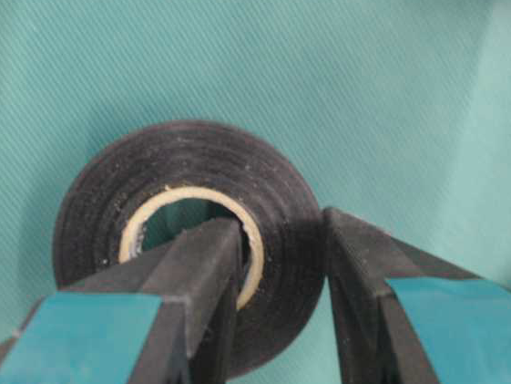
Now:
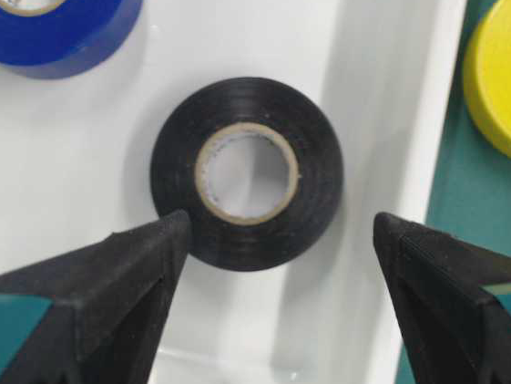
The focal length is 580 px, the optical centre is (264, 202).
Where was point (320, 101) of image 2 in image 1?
out of view
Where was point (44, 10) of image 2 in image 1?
out of view
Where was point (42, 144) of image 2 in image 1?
out of view
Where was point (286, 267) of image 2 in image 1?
out of view
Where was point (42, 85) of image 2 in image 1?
out of view
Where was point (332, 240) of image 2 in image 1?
out of view
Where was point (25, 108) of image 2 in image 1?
out of view
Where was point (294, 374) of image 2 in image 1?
out of view
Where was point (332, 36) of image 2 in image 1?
out of view
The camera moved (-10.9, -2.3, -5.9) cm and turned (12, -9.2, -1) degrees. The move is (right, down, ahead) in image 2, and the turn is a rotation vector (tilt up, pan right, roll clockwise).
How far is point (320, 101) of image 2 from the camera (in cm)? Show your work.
In image 1: out of view, so can't triangulate
Depth ≈ 22.4 cm
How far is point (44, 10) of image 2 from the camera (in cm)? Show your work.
In image 1: out of view, so can't triangulate
Depth ≈ 21.0 cm
